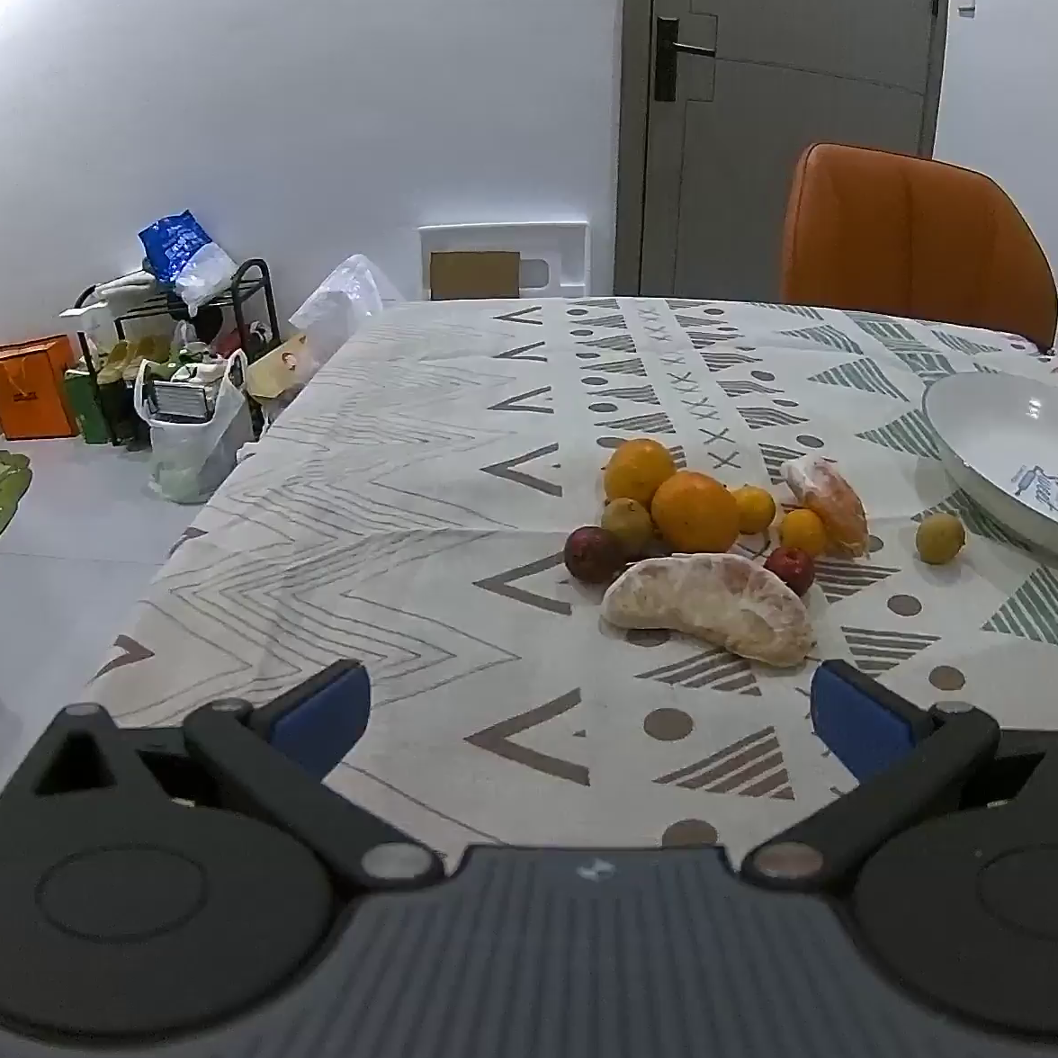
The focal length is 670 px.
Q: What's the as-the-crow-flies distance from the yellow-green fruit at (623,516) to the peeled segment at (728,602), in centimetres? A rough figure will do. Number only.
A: 6
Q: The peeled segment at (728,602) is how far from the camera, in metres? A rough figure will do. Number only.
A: 0.27
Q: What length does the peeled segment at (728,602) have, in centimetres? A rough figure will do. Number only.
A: 8
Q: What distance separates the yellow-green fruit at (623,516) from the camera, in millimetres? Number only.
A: 307
